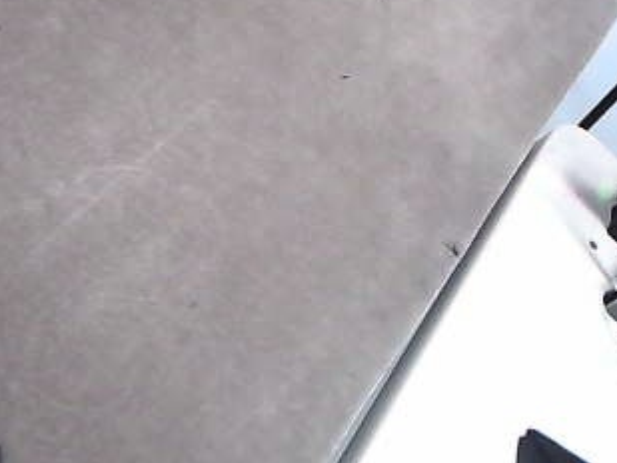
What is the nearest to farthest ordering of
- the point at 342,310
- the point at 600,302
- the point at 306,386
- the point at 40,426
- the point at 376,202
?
the point at 40,426 < the point at 306,386 < the point at 342,310 < the point at 376,202 < the point at 600,302

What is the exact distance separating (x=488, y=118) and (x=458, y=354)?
0.157m

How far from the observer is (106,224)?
0.368 meters

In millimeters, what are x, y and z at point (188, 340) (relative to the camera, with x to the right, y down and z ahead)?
(-49, 44, 366)

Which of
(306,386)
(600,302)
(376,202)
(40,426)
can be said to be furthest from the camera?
(600,302)

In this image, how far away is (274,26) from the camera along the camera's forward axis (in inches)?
18.51

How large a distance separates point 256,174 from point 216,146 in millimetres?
23

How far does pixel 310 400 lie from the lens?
38.4 cm

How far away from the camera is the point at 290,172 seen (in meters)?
0.433

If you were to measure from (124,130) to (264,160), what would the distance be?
0.070 meters

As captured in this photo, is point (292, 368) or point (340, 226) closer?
point (292, 368)

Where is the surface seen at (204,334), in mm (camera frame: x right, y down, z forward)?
(-43, 42, 371)

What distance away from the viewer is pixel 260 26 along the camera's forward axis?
1.525ft

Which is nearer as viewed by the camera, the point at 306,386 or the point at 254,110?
the point at 306,386

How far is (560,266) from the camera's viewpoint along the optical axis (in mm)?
505

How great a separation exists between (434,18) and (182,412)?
0.990ft

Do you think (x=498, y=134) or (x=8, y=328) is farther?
(x=498, y=134)

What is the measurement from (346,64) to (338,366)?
0.172 meters

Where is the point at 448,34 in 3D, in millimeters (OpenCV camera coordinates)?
(82, -117, 544)

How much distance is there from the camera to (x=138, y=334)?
1.166 ft

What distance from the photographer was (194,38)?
437mm

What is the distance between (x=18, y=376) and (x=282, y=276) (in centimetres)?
12.8

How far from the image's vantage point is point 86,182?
1.220 ft
